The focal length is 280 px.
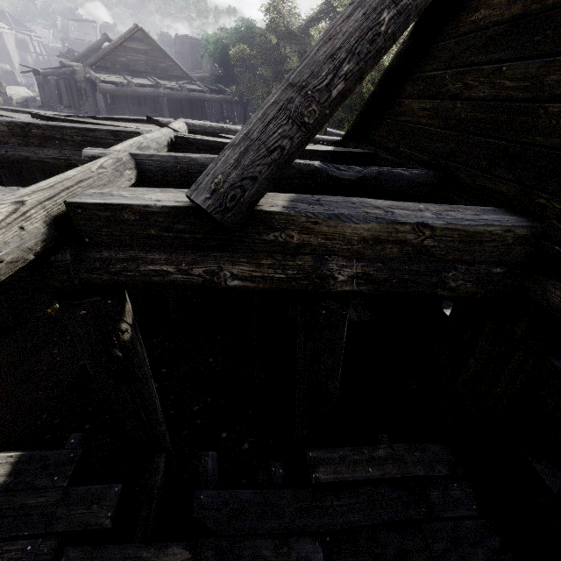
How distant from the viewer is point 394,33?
2174mm

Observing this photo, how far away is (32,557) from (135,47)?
29458mm

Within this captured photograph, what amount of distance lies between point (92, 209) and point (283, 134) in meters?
1.54

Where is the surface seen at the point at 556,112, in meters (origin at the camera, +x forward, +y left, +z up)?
(2.52, -2.48, 1.51)

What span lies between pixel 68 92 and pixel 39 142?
3059cm

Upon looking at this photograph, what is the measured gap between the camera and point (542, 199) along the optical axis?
8.55 feet

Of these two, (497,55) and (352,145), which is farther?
(352,145)

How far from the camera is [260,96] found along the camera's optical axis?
23.9 metres

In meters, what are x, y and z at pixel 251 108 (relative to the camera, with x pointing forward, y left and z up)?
(55.94, 5.86, 34.35)

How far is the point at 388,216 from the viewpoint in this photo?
243 cm

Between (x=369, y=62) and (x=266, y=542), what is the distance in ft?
14.9

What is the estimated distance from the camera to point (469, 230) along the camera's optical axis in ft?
8.26

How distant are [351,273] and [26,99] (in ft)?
124

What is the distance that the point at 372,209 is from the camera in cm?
251

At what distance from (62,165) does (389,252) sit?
624 centimetres

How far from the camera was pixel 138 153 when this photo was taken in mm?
3535

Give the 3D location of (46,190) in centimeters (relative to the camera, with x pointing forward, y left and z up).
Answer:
(221, 185, 71)

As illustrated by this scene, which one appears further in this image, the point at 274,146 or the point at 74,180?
the point at 74,180

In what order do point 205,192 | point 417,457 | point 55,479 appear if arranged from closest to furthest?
point 205,192, point 55,479, point 417,457

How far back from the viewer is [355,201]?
264 cm

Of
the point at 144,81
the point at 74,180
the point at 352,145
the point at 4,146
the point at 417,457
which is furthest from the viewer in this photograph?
the point at 144,81

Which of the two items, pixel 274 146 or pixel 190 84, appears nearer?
pixel 274 146

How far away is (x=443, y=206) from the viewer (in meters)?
2.84
